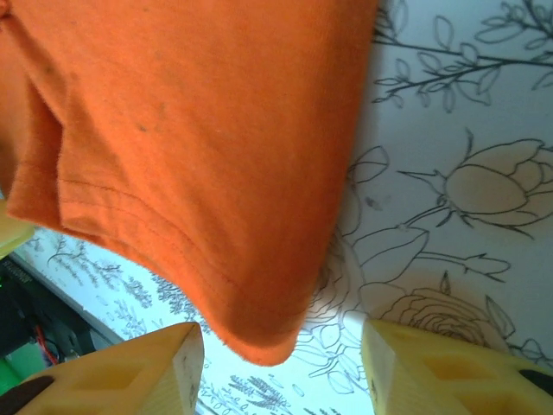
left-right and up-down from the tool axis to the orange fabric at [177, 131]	left: 3.0 cm; up: 5.0 cm
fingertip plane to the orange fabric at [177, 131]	2.9 cm
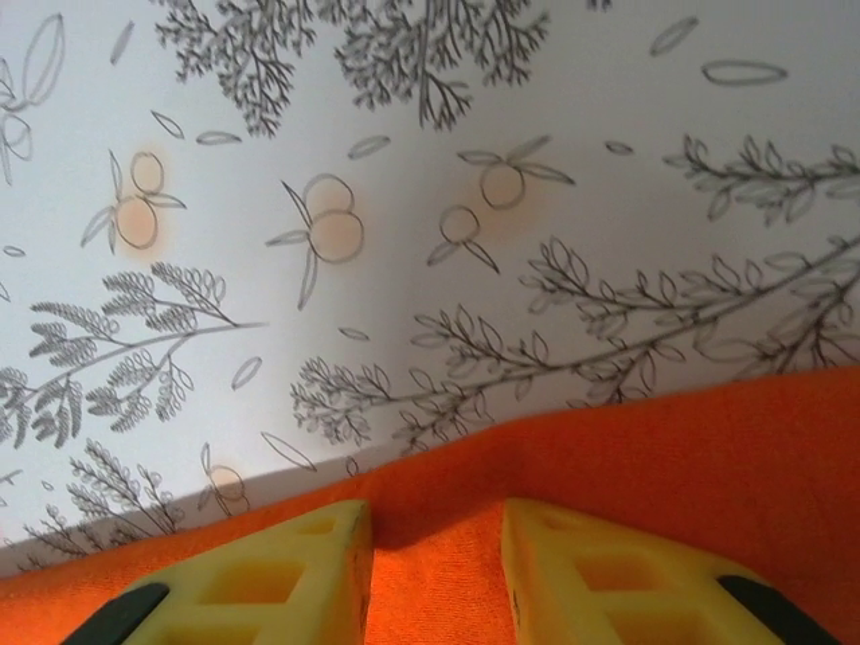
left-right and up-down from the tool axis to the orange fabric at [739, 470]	right: 4.1 cm; up: 2.2 cm
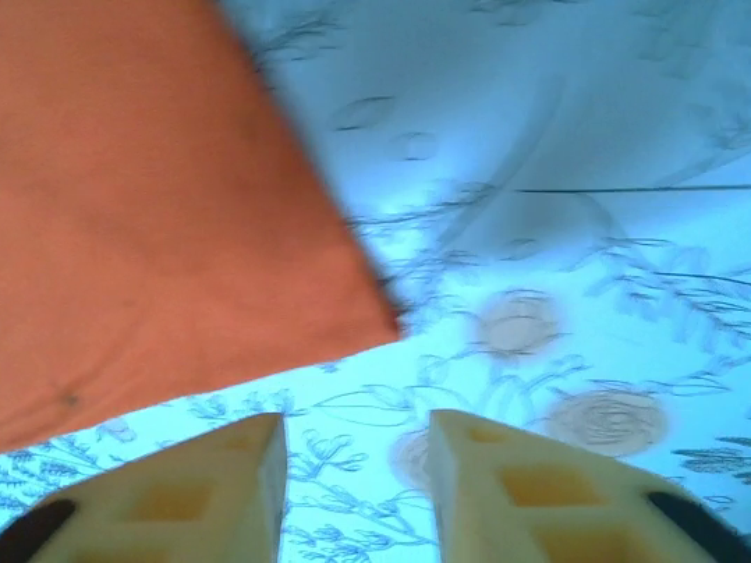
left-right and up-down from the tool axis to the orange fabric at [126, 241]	left: 5.3 cm; up: 1.6 cm
